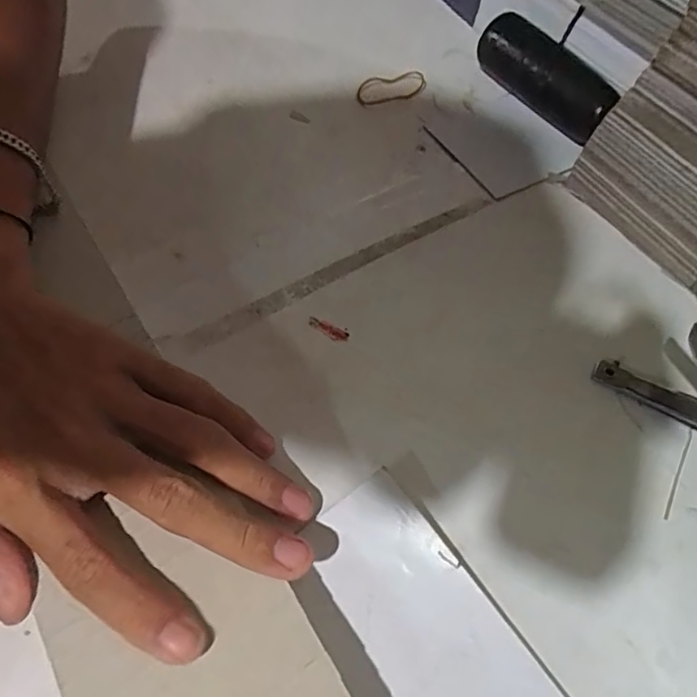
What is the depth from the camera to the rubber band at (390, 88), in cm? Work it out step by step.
Edges: (355, 94), (426, 83)
Actual span parallel to the image plane ≈ 4.7 cm
Span in pixels = √((426 − 355)² + (94 − 83)²) = 72 px
Focal length ≈ 530 px
Distance from the camera = focal length × actual span / span in pixels = 530 × 4.7 / 72 = 34.6 cm
